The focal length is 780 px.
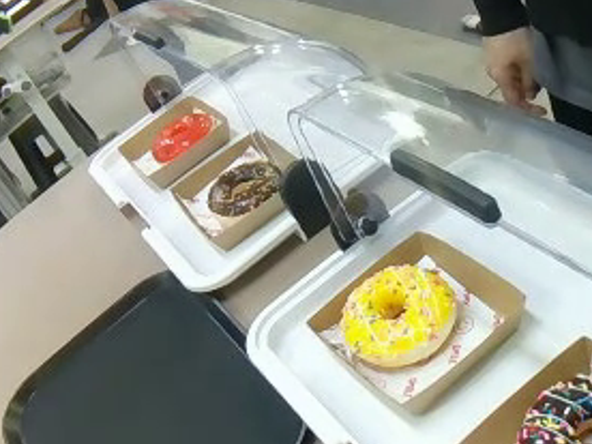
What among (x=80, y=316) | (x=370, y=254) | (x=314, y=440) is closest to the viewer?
(x=314, y=440)

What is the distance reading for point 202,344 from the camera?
0.734m

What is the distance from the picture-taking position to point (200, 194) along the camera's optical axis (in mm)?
919

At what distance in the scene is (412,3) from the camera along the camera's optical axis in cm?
307.0

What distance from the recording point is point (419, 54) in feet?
8.901

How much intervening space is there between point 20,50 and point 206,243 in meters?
1.373

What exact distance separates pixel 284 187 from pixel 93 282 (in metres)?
0.294

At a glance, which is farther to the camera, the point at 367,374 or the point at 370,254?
the point at 370,254

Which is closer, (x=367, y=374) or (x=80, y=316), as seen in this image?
(x=367, y=374)

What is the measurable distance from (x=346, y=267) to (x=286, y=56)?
206 mm

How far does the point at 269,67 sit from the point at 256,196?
161 millimetres

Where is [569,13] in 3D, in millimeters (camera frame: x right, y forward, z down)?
(270, 735, -217)

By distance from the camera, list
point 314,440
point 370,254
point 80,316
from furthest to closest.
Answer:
point 80,316
point 370,254
point 314,440

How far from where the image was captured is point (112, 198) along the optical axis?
99.5cm

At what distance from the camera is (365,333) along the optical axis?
599 millimetres

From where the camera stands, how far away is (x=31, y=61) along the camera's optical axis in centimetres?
200.5

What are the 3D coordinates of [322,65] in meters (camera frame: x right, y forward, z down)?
(0.022, 0.704, -0.144)

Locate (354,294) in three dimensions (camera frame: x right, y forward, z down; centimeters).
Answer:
(4.8, 63.6, 6.0)

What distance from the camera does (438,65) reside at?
8.556 ft

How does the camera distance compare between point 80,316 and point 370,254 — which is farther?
point 80,316

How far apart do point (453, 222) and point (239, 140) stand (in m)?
0.346

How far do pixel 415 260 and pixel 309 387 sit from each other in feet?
0.468

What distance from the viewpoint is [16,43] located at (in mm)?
1898
